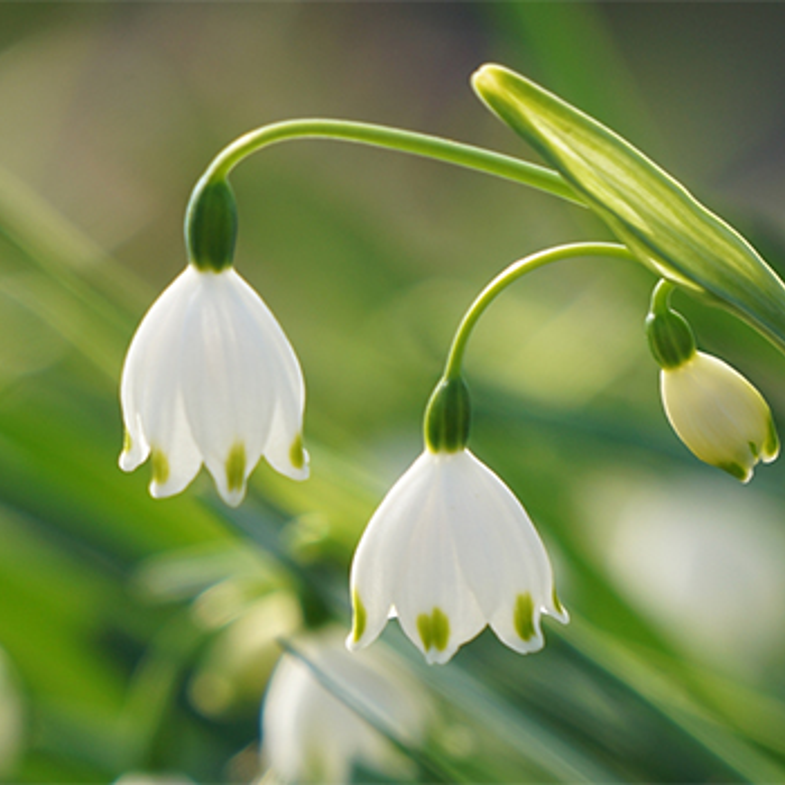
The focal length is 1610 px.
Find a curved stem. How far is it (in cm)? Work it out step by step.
Location: (389, 142)
Edge pixels: (227, 146), (582, 200)
Size in pixels = sqrt((582 - 227)^2 + (200 - 146)^2) = 359 px
True size ≈ 2.8 cm
Distance = focal length * true size / size in pixels = 1610 * 2.8 / 359 = 12.6 cm
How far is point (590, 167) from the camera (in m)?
0.132
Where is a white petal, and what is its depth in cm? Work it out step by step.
Location: (227, 382)
Edge pixels: (218, 274), (236, 503)
Size in pixels = sqrt((236 - 218)^2 + (503 - 274)^2) = 230 px
True size ≈ 2.1 cm
Distance = focal length * true size / size in pixels = 1610 * 2.1 / 230 = 14.7 cm
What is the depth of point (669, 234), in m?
0.130
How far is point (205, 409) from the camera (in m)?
0.145
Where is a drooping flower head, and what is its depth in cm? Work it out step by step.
Location: (211, 373)
Edge pixels: (207, 185), (229, 503)
Size in pixels = sqrt((229 - 207)^2 + (503 - 185)^2) = 319 px
True size ≈ 2.9 cm
Distance = focal length * true size / size in pixels = 1610 * 2.9 / 319 = 14.6 cm
